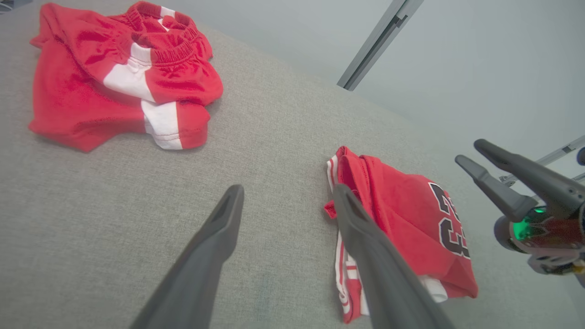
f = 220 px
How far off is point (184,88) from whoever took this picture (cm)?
21.1
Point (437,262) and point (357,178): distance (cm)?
11.6
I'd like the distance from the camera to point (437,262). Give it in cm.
22.1
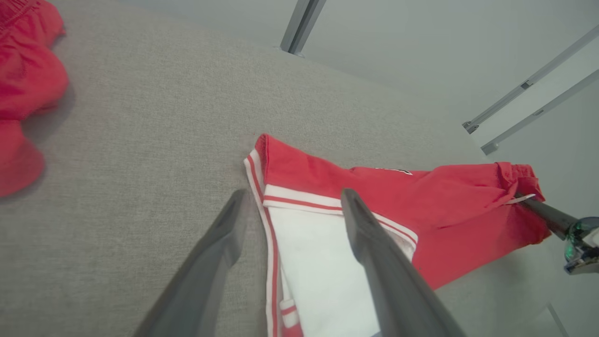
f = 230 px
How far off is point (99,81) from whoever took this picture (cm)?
19.1
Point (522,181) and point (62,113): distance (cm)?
53.3
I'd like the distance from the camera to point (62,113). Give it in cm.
16.3
